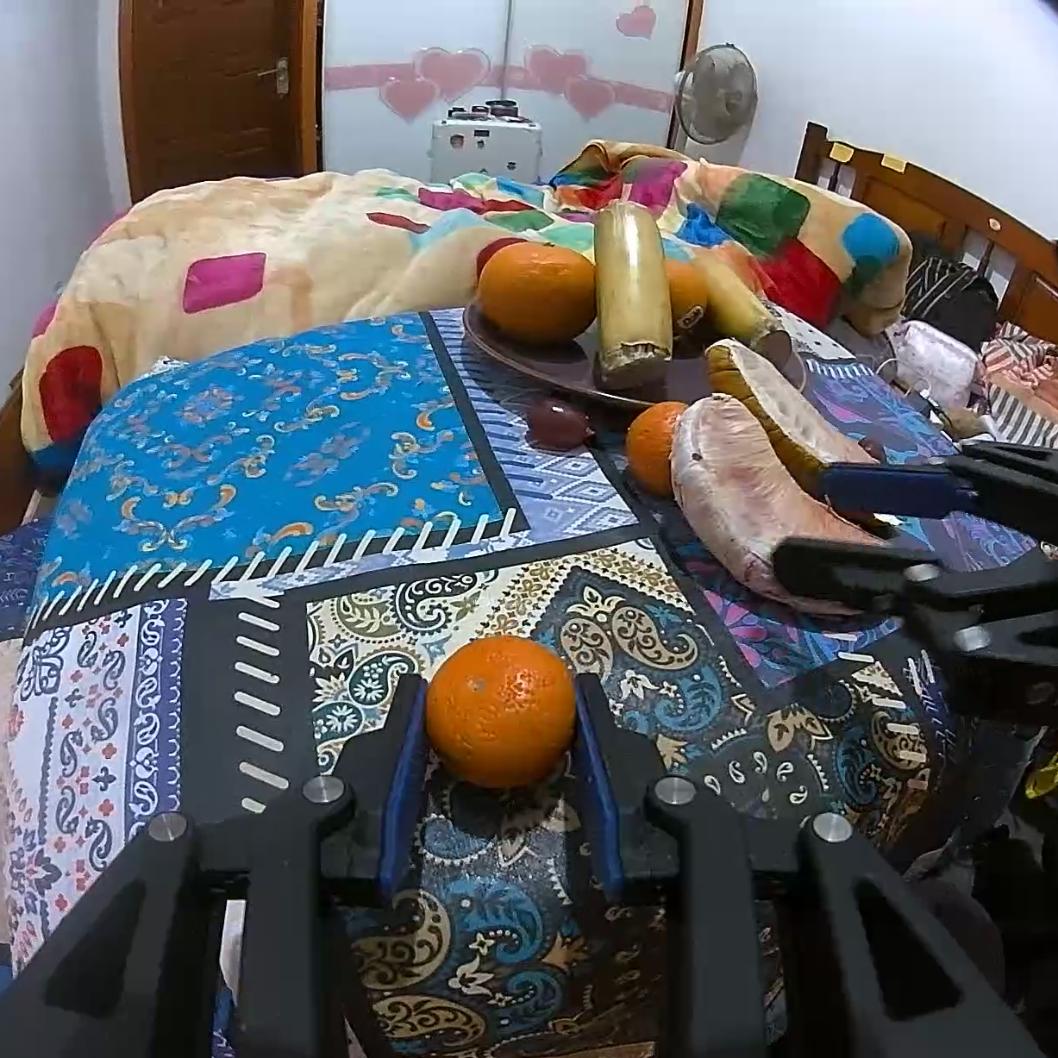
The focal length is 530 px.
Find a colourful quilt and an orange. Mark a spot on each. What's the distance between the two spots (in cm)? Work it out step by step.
Colourful quilt: at (200, 270), depth ≈ 43.8 cm
Orange: at (502, 702), depth ≈ 10.0 cm
Offset in the image plane ≈ 46.3 cm
Depth offset = 43.8 - 10.0 = 33.8 cm
Distance = sqrt(offset in the image plane^2 + depth offset^2) = sqrt(46.3^2 + 33.8^2) = 57.3 cm
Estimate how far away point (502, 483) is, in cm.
20.0
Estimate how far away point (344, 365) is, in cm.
26.2
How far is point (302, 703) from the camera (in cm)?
13.1
